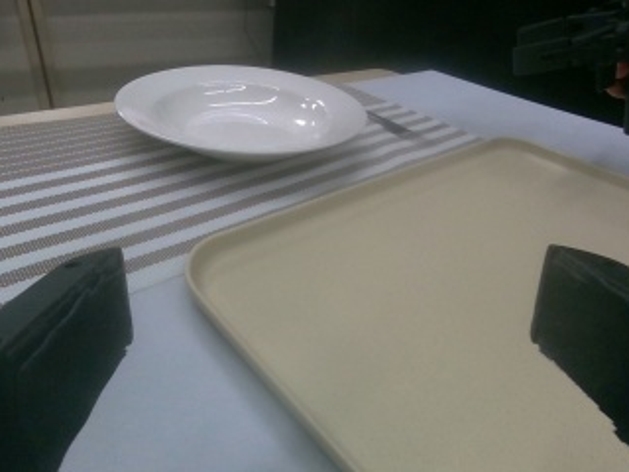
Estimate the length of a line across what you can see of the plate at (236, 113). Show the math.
Actual span: about 20.4 cm
Edges: (116, 104), (365, 122)
Span in the image = sqrt((365 - 116)^2 + (122 - 104)^2) = 250 px
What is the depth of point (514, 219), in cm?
31.3
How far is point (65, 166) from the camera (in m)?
0.317
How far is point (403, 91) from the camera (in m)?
0.574
